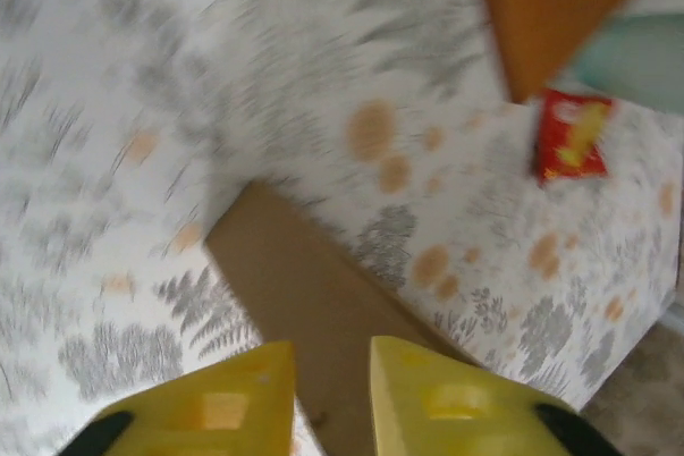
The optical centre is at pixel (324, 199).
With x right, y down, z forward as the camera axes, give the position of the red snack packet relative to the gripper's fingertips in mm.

(209, -102, 277)

